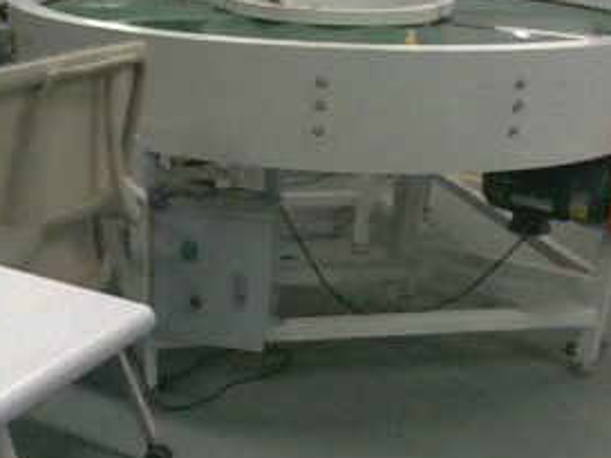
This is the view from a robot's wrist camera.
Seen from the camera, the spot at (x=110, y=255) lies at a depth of 164 centimetres.
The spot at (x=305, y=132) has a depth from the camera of 172 centimetres.
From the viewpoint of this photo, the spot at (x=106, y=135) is 141 centimetres away.
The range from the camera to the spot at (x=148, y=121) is 177 centimetres.
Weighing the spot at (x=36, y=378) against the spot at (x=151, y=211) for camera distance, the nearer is the spot at (x=36, y=378).
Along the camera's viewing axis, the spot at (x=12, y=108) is 123 centimetres out.
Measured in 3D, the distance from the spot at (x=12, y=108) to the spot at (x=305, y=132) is 63 centimetres.
